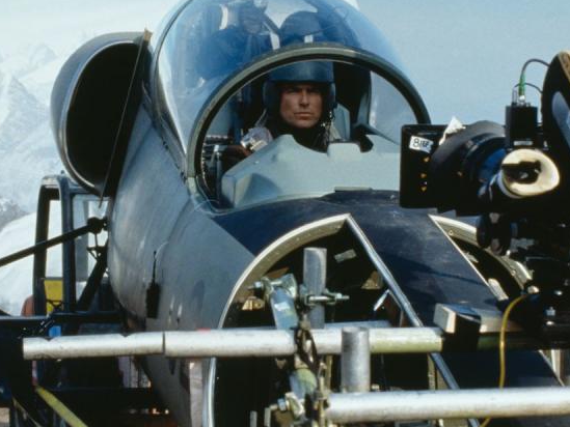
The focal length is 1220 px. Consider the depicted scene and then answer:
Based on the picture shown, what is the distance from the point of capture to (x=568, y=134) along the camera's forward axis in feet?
9.41

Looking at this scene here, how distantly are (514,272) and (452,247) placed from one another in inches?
14.6

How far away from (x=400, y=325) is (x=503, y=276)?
0.86 meters

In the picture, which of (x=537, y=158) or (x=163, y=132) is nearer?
(x=537, y=158)

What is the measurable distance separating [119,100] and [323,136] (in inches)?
80.8

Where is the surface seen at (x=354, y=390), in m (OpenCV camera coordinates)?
(0.15, 0.39, 2.71)

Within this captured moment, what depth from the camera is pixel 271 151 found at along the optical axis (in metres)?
4.64

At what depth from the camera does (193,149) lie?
5083 millimetres

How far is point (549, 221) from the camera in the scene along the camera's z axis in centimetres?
295

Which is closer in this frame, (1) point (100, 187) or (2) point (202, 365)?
(2) point (202, 365)

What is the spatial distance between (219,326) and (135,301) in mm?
1602

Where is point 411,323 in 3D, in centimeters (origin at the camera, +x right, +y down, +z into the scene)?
(35, 31, 342)

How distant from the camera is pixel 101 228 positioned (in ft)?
22.3

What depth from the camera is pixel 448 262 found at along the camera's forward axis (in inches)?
149

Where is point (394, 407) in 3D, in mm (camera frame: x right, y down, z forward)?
(226, 404, 2539)

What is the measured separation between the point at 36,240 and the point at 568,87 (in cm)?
666

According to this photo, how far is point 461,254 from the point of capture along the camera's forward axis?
152 inches

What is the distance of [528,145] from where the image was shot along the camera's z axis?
3.01 meters

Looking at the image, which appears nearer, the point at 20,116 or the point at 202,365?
the point at 202,365

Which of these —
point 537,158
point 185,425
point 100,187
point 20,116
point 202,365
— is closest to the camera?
point 537,158

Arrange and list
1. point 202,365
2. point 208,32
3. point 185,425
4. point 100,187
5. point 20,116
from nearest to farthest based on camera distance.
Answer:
point 202,365 → point 185,425 → point 208,32 → point 100,187 → point 20,116

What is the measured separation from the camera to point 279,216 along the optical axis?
4.11 meters

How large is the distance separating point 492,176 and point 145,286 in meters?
2.41
